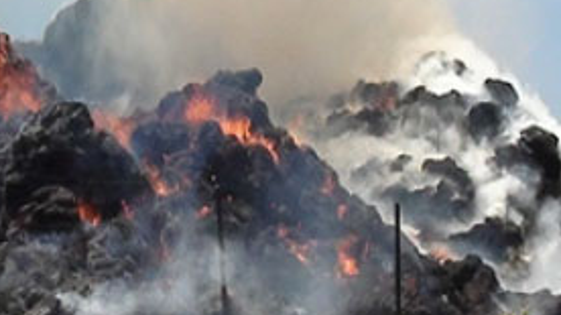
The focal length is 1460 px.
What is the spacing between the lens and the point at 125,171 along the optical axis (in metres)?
29.3

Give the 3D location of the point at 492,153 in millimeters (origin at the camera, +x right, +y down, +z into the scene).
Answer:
(6323, -122, 43654)

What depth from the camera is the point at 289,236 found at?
95.1ft

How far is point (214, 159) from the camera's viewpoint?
29.8m

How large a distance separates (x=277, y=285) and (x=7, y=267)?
5.03 meters

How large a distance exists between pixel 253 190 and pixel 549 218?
14.1 m

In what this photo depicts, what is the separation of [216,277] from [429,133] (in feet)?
66.4

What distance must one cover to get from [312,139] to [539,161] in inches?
329

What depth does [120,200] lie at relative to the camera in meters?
28.9

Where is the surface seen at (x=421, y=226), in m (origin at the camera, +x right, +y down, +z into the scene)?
(3.92, 1.92, 40.62)

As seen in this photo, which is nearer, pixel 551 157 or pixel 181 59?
pixel 551 157

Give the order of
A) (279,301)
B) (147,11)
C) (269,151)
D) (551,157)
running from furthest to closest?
(147,11)
(551,157)
(269,151)
(279,301)

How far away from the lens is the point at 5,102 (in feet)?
107

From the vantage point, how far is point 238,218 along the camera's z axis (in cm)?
2847

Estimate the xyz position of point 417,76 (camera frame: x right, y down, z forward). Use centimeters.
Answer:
(477, -283, 5093)

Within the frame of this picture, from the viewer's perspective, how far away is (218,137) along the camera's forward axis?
30.2 m

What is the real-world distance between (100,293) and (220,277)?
7.06 feet

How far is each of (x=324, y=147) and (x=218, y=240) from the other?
20048mm

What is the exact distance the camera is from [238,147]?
30003 millimetres

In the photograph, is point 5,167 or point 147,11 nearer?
point 5,167

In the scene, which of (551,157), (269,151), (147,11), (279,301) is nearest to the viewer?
(279,301)

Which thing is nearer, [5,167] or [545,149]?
[5,167]

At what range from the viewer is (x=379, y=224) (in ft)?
97.8
